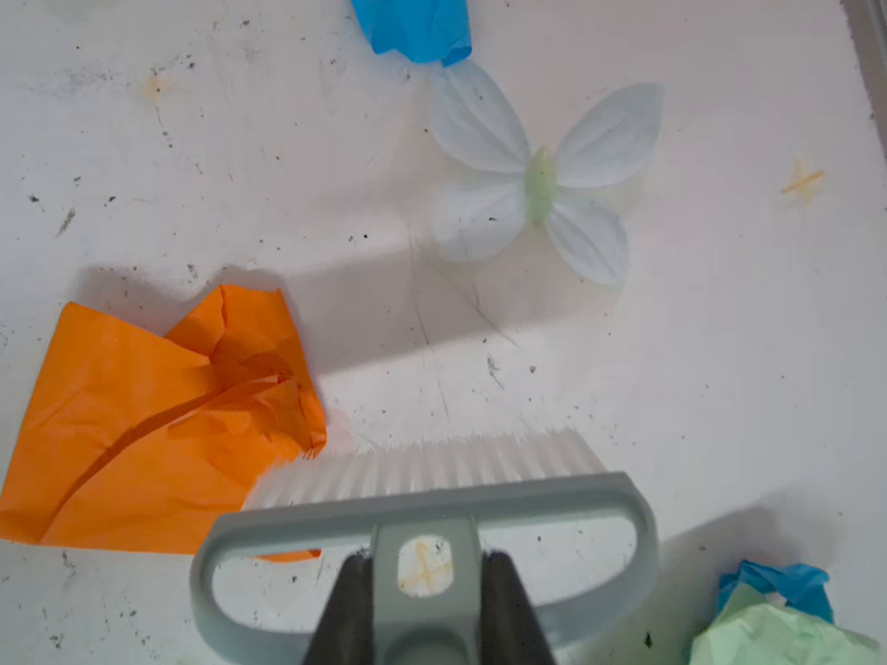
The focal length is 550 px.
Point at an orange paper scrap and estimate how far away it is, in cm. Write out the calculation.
Location: (160, 421)
Edges: (27, 408), (325, 427)
Size in pixels = sqrt((325 - 27)^2 + (427 - 408)^2) = 299 px
True size: about 10.3 cm
Depth = focal length * true size / size in pixels = 550 * 10.3 / 299 = 18.9 cm
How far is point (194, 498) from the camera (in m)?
0.195
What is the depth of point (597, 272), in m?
0.237
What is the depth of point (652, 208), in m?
0.242
